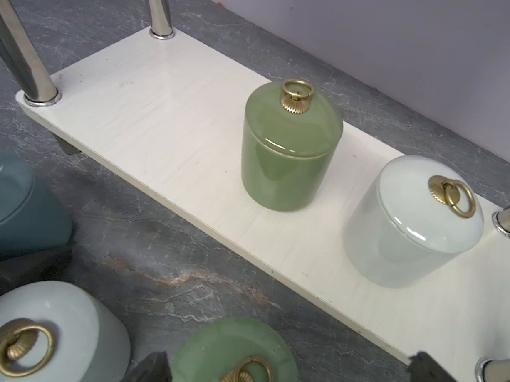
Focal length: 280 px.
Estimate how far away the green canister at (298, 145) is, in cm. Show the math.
True span ≈ 6.8 cm
Endpoints: (243, 141), (334, 149)
Apparent span = sqrt((334 - 243)^2 + (149 - 141)^2) = 91 px
Distance = focal length * true span / apparent span = 280 * 6.8 / 91 = 20.9 cm
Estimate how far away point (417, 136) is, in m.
0.461
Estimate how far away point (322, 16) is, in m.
0.474
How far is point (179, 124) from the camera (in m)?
0.286
